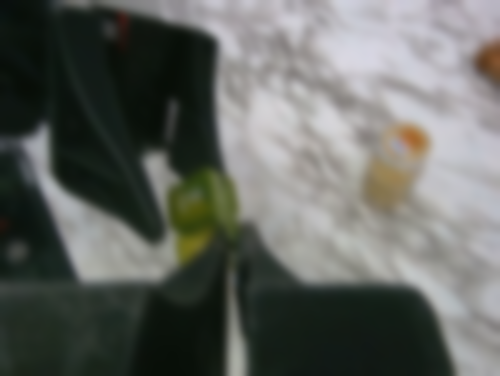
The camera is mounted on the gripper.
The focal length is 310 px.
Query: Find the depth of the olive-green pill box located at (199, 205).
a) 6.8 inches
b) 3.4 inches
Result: a
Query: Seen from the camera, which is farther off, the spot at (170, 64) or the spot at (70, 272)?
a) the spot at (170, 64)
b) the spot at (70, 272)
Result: b
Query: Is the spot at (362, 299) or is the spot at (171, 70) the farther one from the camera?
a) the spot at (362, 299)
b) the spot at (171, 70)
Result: b
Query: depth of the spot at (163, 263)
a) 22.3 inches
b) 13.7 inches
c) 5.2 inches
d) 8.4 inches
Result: b
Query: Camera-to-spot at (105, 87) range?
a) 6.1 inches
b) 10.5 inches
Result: a
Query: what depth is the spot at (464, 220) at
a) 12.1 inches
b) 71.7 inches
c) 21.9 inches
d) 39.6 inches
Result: a
